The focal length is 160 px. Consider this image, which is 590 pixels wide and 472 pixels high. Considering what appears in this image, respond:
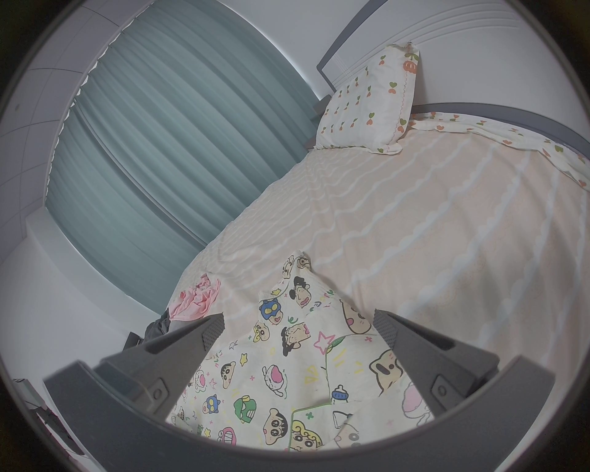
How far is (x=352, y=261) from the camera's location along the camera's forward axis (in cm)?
24.4

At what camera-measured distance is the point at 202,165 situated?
1.149m

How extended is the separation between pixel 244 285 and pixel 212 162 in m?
1.187

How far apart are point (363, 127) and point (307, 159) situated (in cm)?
49.9

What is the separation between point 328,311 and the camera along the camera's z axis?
177 mm

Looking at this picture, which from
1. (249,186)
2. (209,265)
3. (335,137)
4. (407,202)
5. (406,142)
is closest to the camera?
(407,202)

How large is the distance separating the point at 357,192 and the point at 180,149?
142.9 cm

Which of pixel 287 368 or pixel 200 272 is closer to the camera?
pixel 287 368

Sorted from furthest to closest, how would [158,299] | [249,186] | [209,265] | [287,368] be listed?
[158,299], [249,186], [209,265], [287,368]

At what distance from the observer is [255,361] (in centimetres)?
21.7

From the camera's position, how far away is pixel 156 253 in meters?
1.378

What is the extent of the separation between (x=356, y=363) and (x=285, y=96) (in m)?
1.599

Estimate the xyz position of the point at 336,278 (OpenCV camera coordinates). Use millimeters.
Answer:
(66, 67, 243)

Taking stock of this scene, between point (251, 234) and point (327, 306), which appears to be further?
point (251, 234)

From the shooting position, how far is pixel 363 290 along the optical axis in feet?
0.660

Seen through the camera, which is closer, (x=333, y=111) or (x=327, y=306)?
(x=327, y=306)

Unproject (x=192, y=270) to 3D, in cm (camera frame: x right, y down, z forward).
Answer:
(-78.1, 26.6, 107.8)

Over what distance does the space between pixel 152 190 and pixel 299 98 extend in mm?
1527

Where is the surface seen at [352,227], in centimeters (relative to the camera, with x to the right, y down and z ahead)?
(11.1, -1.6, 29.1)

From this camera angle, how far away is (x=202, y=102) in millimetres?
906

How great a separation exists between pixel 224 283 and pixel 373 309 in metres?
0.467

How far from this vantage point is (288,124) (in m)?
1.197

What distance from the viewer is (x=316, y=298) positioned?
20.4 centimetres
